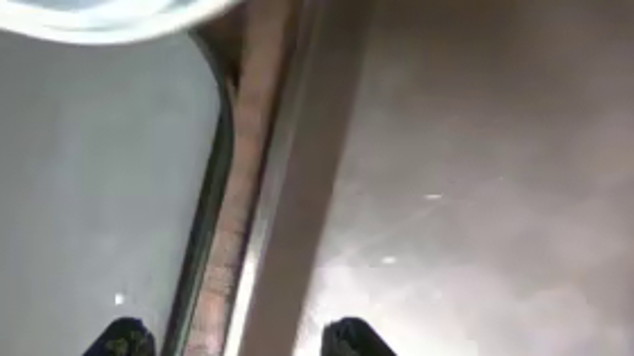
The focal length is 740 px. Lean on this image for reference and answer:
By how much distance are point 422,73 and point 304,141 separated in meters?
0.027

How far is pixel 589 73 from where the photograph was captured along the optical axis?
147mm

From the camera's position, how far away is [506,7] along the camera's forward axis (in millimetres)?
145

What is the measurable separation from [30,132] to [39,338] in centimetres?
4.9

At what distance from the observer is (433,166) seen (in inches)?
6.04

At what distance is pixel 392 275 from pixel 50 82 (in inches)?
3.32

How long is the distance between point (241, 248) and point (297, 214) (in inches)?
0.58

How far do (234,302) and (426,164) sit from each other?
5.1cm

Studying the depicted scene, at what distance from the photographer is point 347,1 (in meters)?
0.146

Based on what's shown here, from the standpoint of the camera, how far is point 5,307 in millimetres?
169

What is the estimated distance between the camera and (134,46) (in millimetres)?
153

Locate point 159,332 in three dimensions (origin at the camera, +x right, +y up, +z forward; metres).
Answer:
(-0.036, -0.034, 0.167)

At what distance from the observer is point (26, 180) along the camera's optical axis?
161 mm

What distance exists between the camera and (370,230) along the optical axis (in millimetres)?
157

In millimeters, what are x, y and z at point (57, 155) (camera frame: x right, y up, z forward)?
(-58, 5, 160)

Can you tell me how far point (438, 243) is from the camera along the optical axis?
0.515ft

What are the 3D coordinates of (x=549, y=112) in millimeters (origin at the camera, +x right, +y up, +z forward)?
(45, 13, 149)

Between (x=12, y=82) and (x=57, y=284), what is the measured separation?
47 mm
